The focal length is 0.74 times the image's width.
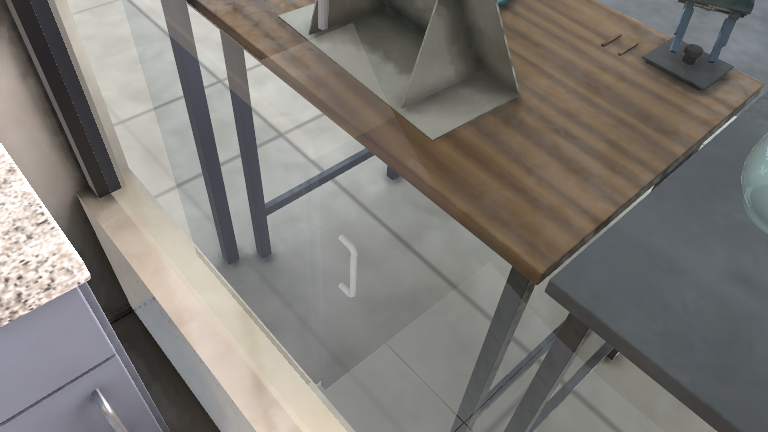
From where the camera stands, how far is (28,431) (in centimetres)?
73.3

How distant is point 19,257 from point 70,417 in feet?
0.910

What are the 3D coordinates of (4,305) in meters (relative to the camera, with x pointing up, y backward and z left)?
(-0.089, -0.581, 0.378)

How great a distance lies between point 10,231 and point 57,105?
514mm

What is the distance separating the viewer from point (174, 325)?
1.073 m

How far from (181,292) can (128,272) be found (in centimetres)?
20.4

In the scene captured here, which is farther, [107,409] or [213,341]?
[213,341]

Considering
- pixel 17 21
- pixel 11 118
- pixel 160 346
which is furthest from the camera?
pixel 160 346

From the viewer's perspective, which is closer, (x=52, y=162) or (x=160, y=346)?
(x=52, y=162)

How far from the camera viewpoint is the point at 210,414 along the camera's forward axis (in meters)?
1.368

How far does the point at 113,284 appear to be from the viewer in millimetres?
1491

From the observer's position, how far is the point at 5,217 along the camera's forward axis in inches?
25.48

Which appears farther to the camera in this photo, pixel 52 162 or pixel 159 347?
pixel 159 347

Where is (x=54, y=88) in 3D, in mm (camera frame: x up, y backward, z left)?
(226, -1033, 583)

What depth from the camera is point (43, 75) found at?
1017 millimetres

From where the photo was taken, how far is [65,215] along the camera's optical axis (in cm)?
126.7

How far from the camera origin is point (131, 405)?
0.853m

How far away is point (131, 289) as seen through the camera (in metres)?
1.355

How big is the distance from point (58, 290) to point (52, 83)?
1.860 ft

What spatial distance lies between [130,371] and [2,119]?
0.558 meters

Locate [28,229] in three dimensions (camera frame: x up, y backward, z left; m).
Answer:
(-0.015, -0.638, 0.389)

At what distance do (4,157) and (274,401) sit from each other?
53.8 centimetres

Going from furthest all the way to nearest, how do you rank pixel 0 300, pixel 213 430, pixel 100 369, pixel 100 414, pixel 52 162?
pixel 213 430, pixel 52 162, pixel 100 414, pixel 100 369, pixel 0 300
